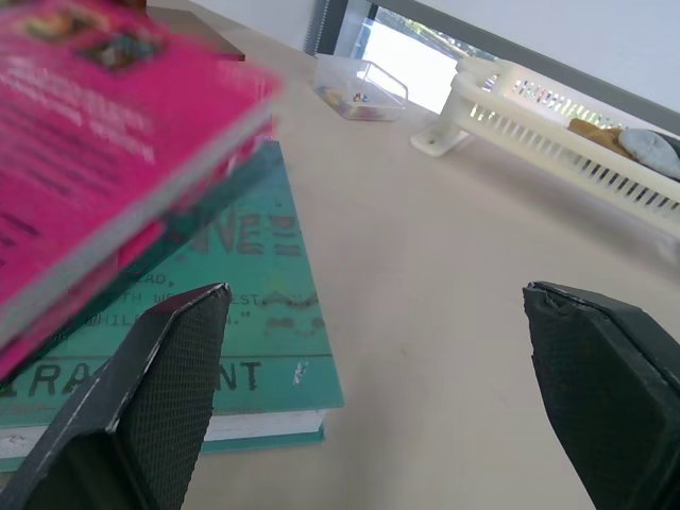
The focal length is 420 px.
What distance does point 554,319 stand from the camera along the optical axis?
3.37 inches

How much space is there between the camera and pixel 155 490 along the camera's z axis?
62 mm

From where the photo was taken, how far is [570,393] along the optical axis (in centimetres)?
7.8

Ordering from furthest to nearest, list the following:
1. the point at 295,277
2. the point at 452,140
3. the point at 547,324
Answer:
the point at 452,140 > the point at 295,277 > the point at 547,324

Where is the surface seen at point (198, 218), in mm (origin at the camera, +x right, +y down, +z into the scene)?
(-79, -21, 246)

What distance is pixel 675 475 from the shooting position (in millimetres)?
55

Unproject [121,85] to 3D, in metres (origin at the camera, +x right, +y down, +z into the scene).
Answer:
(-0.115, -0.092, 0.226)

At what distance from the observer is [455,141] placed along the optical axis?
0.572m

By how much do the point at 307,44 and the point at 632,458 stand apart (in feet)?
3.192

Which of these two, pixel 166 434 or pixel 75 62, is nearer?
pixel 166 434

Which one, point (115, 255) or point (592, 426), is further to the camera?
point (115, 255)

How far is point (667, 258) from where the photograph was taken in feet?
1.686

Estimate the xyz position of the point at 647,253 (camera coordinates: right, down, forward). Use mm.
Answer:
(384, -1, 506)

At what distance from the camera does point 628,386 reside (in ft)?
0.205

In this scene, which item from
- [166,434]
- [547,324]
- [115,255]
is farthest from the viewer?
[115,255]

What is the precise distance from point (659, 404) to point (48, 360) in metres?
0.184

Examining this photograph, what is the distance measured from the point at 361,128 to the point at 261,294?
373mm

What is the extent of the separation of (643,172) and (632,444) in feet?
1.499

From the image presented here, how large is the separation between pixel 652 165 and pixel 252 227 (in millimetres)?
446

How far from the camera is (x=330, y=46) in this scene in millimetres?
888

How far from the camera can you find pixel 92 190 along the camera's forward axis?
0.181 m

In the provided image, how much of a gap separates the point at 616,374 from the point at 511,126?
1.486 ft

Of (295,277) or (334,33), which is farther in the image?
(334,33)
